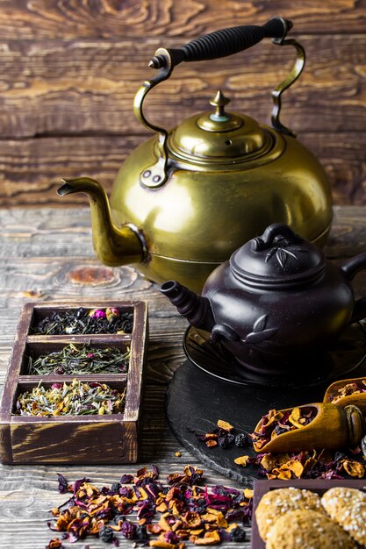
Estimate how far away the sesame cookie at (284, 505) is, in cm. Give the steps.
Endpoints: (257, 528), (319, 496)
Real span ≈ 4.8 cm
Apparent span = √((319 − 257)² + (528 − 496)²) = 70 px
Focal length ≈ 1280 px
Depth = focal length × real span ÷ apparent span = 1280 × 4.8 ÷ 70 = 87.8 cm
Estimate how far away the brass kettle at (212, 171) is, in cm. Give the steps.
Endpoints: (61, 196), (288, 128)
Real span ≈ 21.6 cm
Apparent span = √((288 − 61)² + (196 − 128)²) = 237 px
Depth = focal length × real span ÷ apparent span = 1280 × 21.6 ÷ 237 = 116.7 cm
